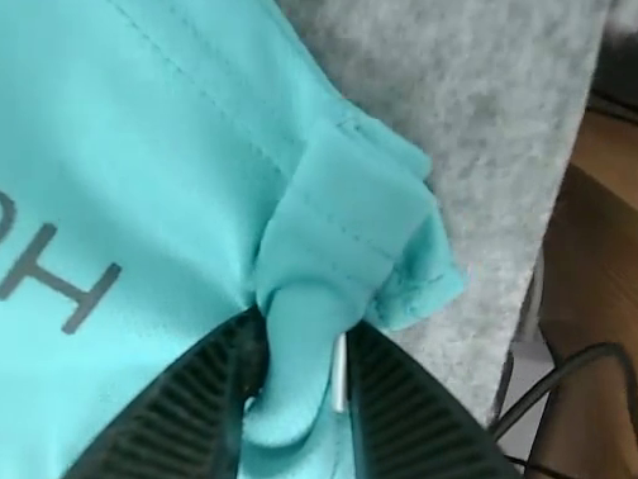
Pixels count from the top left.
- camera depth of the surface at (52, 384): 14 cm.
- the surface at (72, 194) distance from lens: 12 cm.
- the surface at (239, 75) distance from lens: 11 cm.
